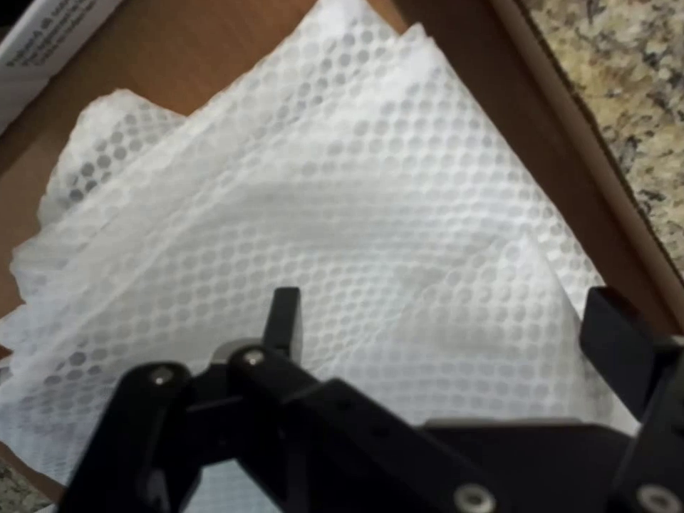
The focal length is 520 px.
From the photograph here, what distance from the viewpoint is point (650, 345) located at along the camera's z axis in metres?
0.13

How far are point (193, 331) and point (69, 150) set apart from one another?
2.94 inches

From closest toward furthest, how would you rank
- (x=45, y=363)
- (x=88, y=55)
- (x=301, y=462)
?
(x=301, y=462) → (x=45, y=363) → (x=88, y=55)

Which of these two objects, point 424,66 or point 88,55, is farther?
point 88,55

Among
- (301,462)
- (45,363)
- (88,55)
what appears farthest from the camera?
(88,55)

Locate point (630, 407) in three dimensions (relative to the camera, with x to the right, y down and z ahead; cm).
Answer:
(7.5, 3.9, 13.4)

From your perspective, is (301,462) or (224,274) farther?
(224,274)

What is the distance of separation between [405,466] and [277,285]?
0.383 ft

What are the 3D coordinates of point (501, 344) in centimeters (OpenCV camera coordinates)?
(5.5, 3.0, 17.8)

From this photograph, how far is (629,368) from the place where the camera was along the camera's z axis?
135 mm

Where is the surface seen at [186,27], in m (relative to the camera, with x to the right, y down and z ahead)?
(-0.059, -0.087, 0.200)

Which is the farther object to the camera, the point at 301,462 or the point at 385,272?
the point at 385,272

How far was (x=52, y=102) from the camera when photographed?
0.740 feet

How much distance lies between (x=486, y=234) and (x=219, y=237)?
0.09 meters

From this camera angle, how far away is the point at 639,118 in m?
0.18

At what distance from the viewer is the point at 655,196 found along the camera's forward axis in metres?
0.19

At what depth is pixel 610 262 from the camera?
8.09 inches

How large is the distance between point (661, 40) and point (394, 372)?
5.71 inches

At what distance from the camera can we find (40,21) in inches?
6.95

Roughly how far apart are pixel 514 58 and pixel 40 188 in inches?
8.51

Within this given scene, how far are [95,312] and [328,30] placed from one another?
119 millimetres

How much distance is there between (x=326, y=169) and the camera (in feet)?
0.56

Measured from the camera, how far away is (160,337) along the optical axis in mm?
178
